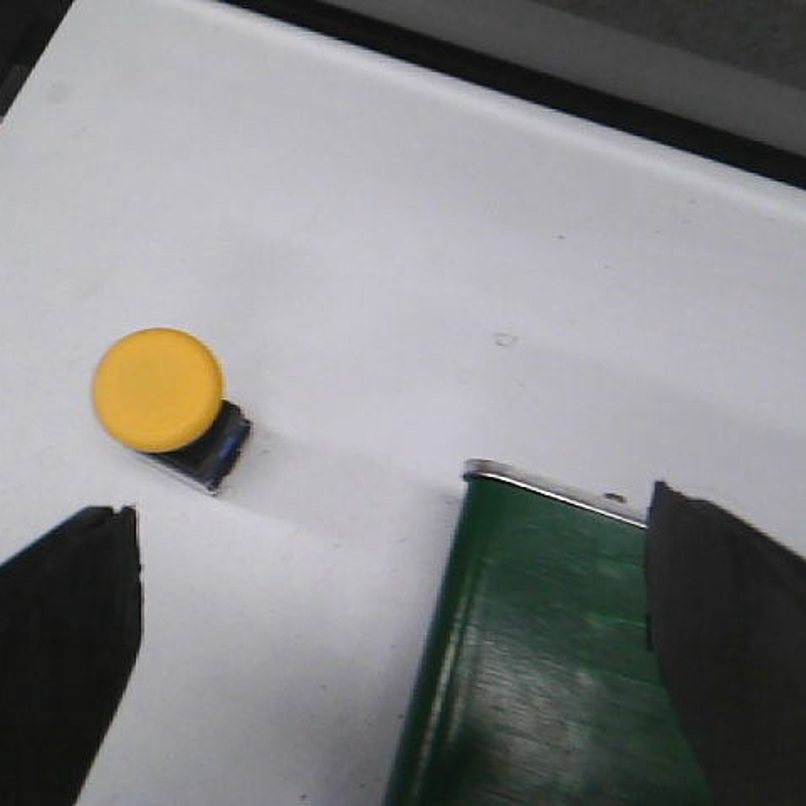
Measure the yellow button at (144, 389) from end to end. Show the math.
Physical size ≈ 3.7 cm
Edges: (93, 389), (222, 389)
Size in pixels = 222 − 93 = 129 px
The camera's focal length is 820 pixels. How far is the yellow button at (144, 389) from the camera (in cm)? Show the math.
Distance = focal length × physical size ÷ size in pixels = 820 × 3.7 ÷ 129 = 23.5 cm
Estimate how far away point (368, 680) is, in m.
0.288
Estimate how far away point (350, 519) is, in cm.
30.8
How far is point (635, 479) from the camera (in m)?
0.319
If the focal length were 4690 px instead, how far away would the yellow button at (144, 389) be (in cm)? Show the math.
Distance = focal length × physical size ÷ size in pixels = 4690 × 3.7 ÷ 129 = 134.5 cm
